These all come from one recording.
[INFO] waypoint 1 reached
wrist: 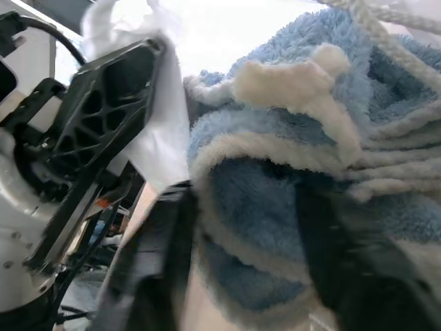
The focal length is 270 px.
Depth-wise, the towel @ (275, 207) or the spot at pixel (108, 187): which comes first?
the towel @ (275, 207)

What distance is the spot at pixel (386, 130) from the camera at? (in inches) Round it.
approx. 3in

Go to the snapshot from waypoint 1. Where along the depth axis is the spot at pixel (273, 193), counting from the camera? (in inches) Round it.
approx. 4in

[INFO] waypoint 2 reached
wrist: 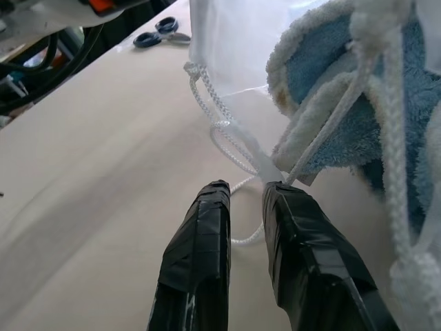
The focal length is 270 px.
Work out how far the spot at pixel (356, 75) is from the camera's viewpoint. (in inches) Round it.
approx. 3in

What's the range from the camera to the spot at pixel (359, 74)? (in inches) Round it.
approx. 3in

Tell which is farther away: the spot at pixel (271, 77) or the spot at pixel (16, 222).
the spot at pixel (16, 222)

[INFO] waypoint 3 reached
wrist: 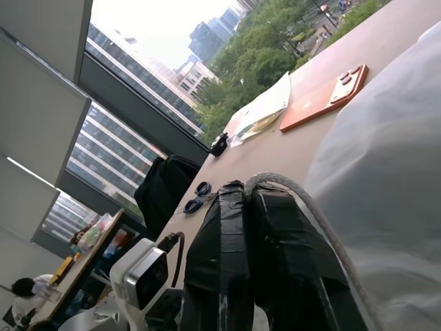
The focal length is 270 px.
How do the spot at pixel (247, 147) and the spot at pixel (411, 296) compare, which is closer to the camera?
the spot at pixel (411, 296)

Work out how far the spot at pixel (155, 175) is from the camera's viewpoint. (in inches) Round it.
approx. 39in

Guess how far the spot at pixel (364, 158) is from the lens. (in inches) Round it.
approx. 8in

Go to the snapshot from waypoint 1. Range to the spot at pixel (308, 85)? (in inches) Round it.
approx. 3in

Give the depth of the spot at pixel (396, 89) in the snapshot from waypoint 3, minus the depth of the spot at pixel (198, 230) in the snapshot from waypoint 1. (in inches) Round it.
5in

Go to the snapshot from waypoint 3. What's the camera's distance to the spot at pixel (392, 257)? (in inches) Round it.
approx. 6in

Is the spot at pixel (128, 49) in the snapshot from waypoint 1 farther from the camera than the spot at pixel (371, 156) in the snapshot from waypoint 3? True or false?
false

